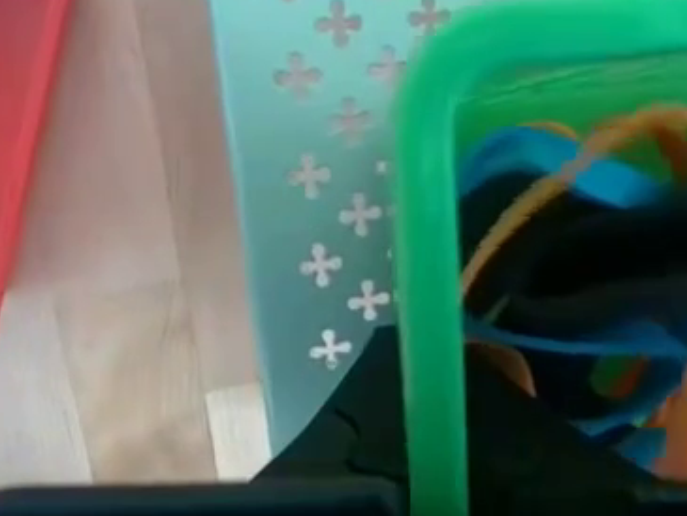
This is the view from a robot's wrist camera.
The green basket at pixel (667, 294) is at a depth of 0.092 metres.
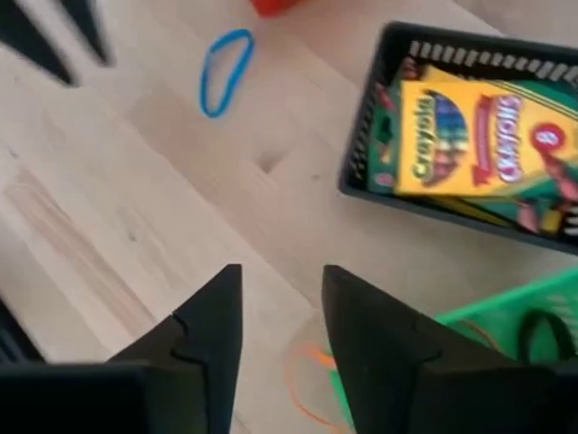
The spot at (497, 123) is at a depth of 0.239 metres.
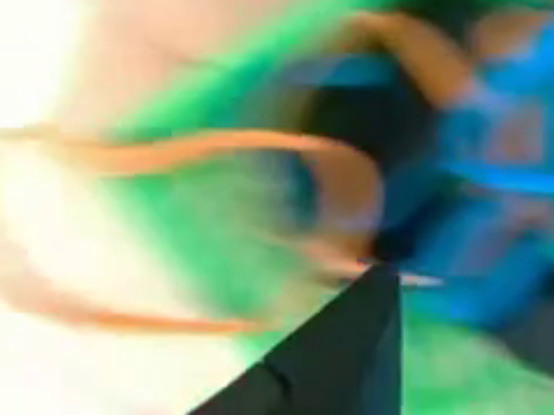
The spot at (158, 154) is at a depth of 0.143 metres.
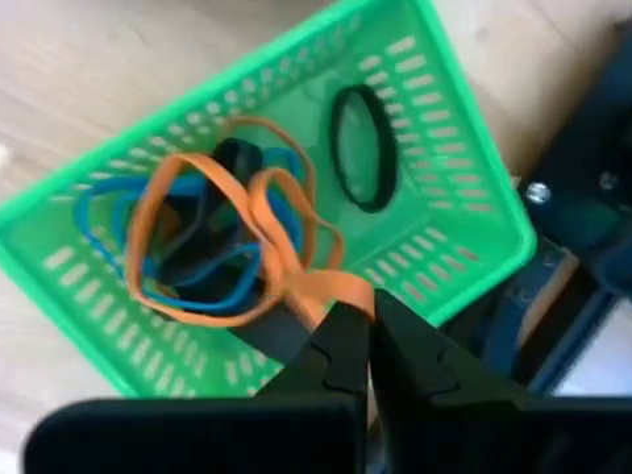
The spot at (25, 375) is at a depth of 0.189 metres.
